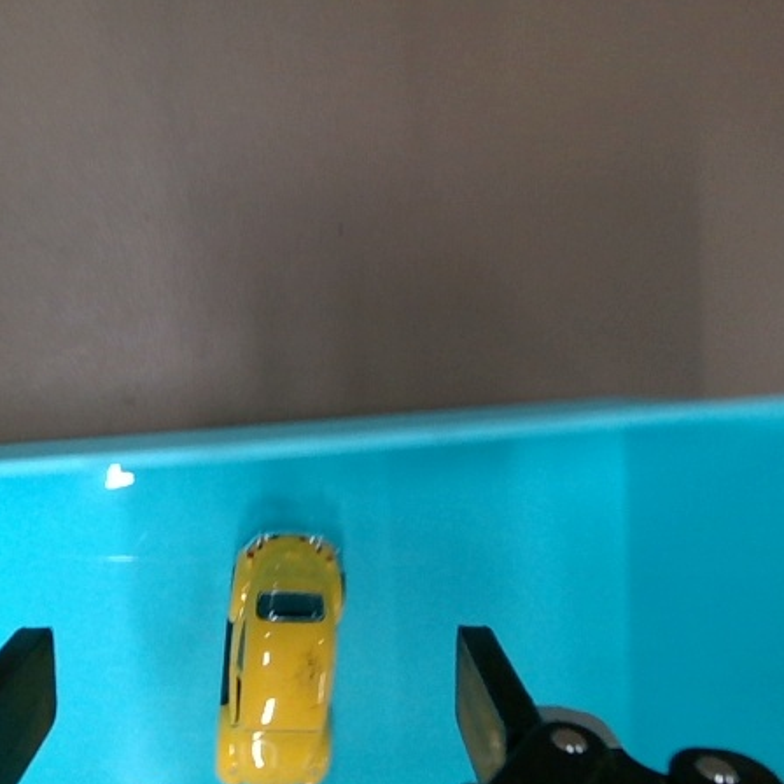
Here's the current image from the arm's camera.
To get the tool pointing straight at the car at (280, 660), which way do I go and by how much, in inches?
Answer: right by 0.1 and down by 1.8
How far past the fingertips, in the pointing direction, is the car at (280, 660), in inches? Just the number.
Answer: 3.1
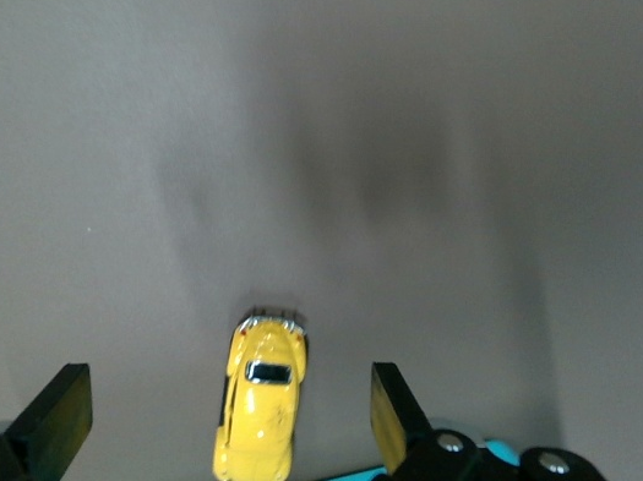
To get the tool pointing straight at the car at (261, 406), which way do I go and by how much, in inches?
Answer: right by 0.4 and down by 2.6
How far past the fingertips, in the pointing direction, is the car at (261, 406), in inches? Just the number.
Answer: 3.8
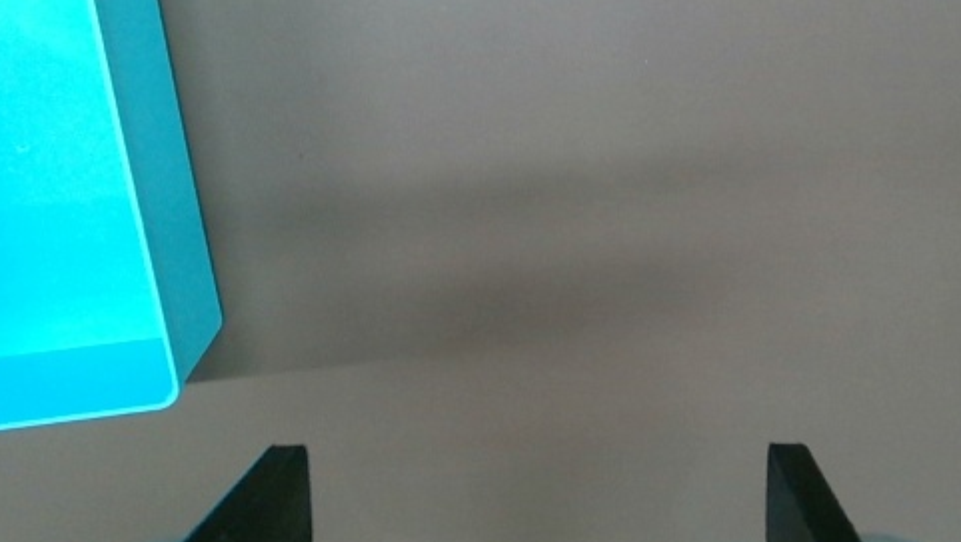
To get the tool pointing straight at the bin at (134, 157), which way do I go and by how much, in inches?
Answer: left by 10.5 and up by 1.6
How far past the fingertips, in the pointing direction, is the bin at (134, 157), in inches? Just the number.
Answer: 12.1
